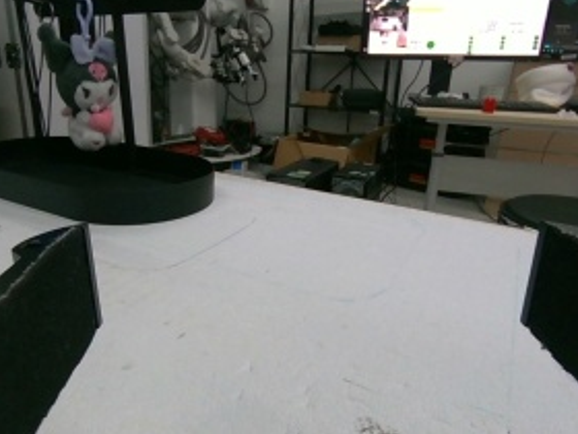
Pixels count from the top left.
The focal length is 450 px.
Between the spot at (178, 329) and the doll near (85, 89), what's closest to the camera?
The spot at (178, 329) is closer.
What is the Euclidean distance between the spot at (151, 366) and the doll near (85, 89)? Measure in millimeters.
Best guess: 356 millimeters.
Is the spot at (151, 366) further back in the scene than the spot at (440, 114)? True or false?
False.
